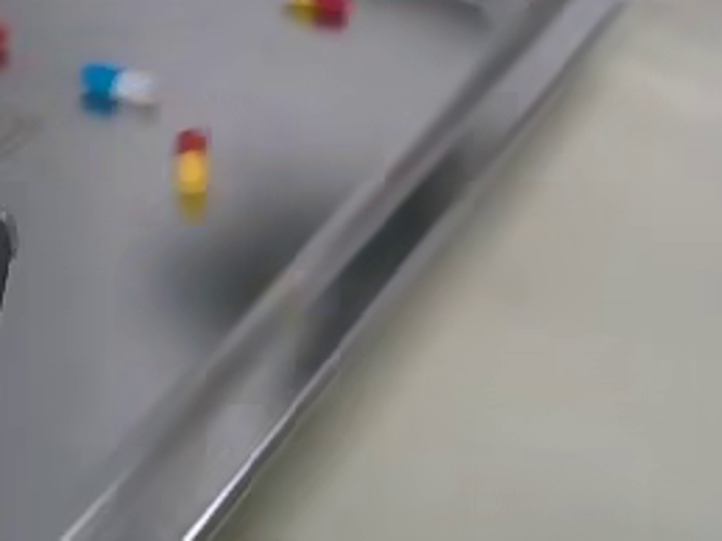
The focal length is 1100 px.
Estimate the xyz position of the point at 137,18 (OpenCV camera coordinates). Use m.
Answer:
(-0.060, -0.068, 0.289)

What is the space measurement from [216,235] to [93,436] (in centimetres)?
5.6

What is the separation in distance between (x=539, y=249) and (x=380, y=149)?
45 mm

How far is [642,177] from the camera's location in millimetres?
256

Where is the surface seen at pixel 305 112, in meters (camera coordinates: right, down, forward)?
(-0.013, -0.039, 0.264)

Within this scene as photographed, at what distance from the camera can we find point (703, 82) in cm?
28.7

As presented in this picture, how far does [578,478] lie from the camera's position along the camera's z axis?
0.637ft

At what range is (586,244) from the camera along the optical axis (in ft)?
0.78

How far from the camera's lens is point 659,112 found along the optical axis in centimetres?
27.6

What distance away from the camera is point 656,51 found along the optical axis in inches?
11.67

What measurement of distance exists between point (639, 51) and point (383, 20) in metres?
0.07

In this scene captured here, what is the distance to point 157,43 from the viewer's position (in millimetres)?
281

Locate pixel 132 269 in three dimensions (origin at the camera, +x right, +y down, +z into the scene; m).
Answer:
(-0.046, -0.001, 0.220)

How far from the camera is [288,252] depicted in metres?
0.23

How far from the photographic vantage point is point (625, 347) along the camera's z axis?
217 millimetres
